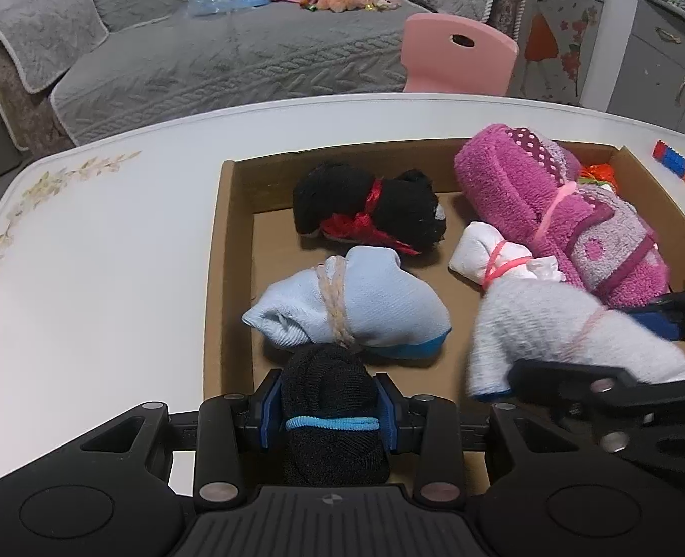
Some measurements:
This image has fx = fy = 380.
[request] How far off is the desk near (97, 266) from whoever took this picture?
[reply] 23.6cm.
[request] What's the depth of the cardboard box near (228, 266) in this frame?
[reply] 16.9cm.
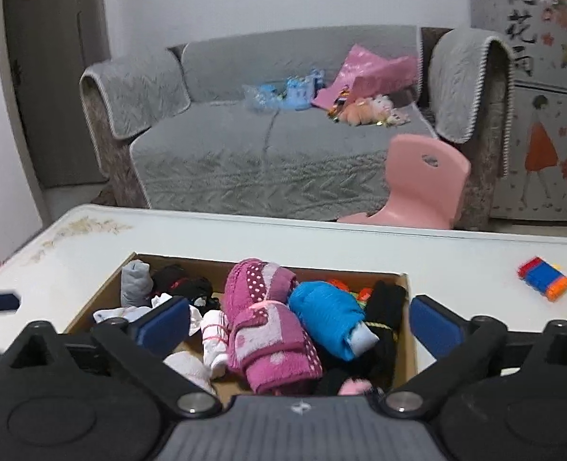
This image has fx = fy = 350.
[request] How far off is the blue roll near (326, 315) from whoever took this picture?
[reply] 26.0cm.
[request] What's the depth of the grey roll near (137, 281) in this frame?
[reply] 34.9cm.
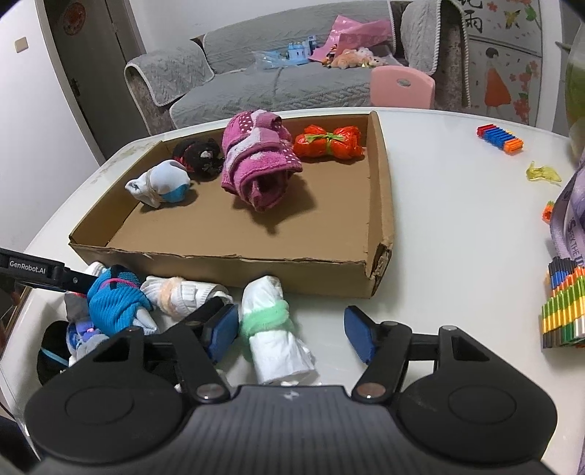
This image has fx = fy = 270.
[request] How far off is the rolled pink towel near (258, 161) from whoever took this picture?
[reply] 21.6cm.
[request] What's the depth of the white table near (457, 219) in this frame?
[reply] 20.7cm.
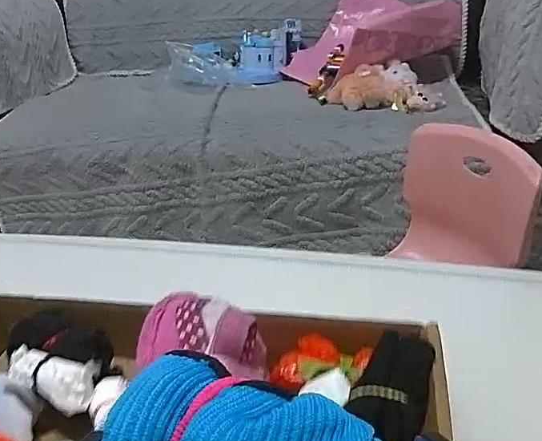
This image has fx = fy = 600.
[request] How far off is the point at (262, 180) from whoever took this picture?
[reply] 116.0cm.
[request] What's the depth of the point at (226, 350) in this frame?
[reply] 31.0cm.
